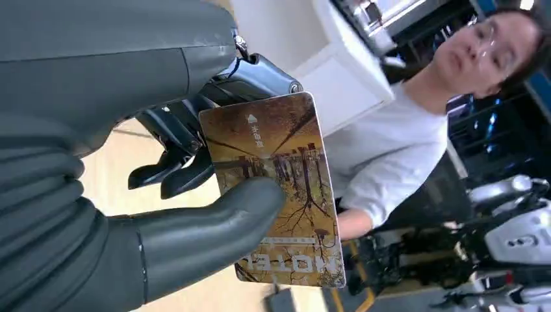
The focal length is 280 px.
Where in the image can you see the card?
(297,195)

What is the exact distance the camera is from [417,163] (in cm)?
62.8

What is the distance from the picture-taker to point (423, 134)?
2.086 feet
